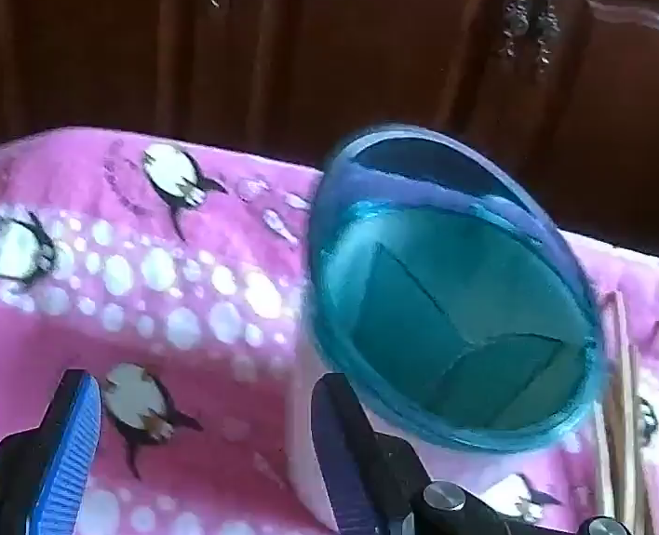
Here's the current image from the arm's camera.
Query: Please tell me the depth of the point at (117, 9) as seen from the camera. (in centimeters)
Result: 68.7
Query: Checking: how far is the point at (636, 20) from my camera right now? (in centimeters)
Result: 65.9
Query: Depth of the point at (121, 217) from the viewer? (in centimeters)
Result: 29.4
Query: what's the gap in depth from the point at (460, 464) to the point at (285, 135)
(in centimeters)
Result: 66.6
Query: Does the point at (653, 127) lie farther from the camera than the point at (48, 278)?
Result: Yes
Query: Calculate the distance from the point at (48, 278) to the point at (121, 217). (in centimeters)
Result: 5.2
